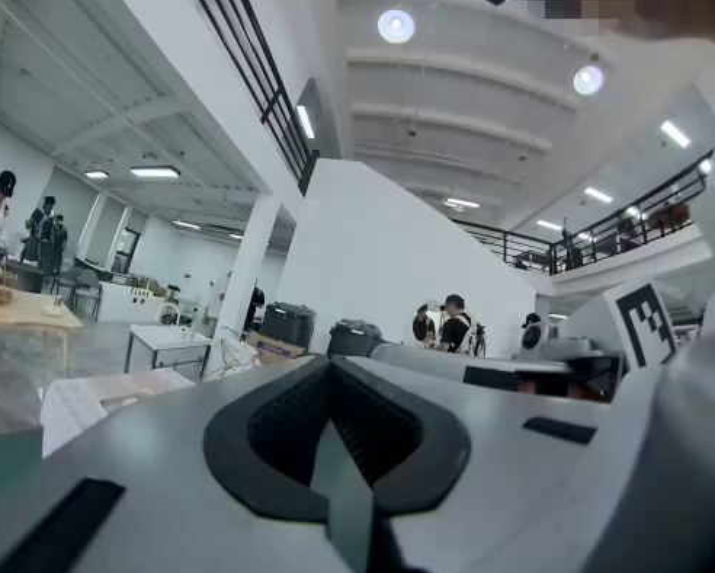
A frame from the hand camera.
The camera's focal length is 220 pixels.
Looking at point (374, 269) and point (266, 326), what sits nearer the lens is point (266, 326).
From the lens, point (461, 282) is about 3.2 m away.
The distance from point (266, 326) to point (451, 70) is 5.6 m.
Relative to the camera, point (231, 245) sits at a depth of 5.2 m.
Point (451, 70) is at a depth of 3.0 m.
